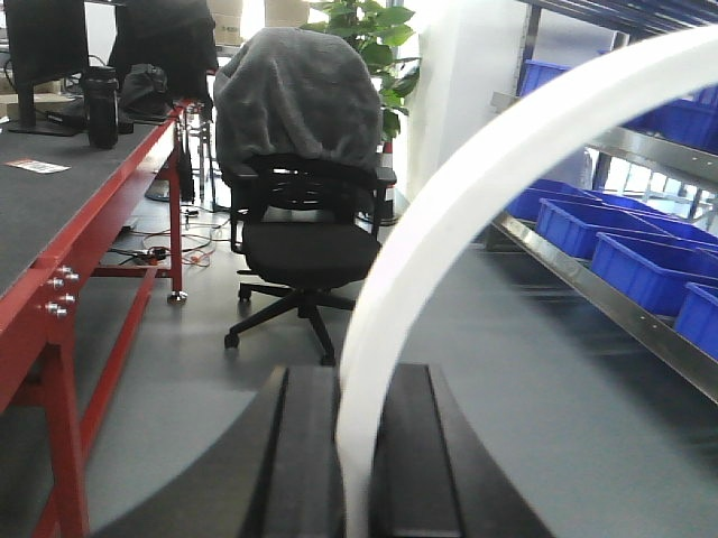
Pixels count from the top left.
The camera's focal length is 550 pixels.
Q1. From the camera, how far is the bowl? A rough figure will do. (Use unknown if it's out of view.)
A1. unknown

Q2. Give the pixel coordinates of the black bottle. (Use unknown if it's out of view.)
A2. 102,107

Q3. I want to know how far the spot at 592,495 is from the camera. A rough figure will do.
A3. 1.6 metres

